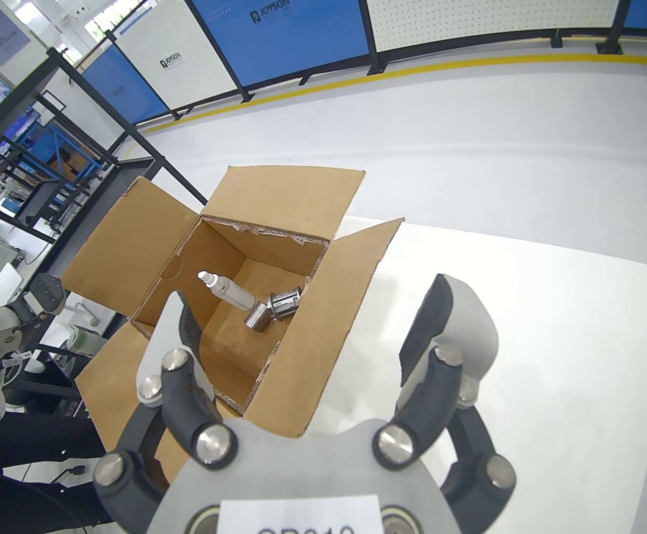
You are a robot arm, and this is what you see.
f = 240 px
Point (71, 157) or the cylinders at (258, 318): which one is farther away from the camera?
1: the cylinders at (258, 318)
2: point (71, 157)
Answer: 2
how far away is the box at (283, 197) from the camera in this shot
1: 39 cm
2: 20 cm
3: 73 cm
4: 138 cm
Answer: 1
Tell me how far into the scene the bottle at (227, 290) sits, measured from the camera.
1: 160 cm
2: 69 cm
3: 45 cm
4: 105 cm
Answer: 3
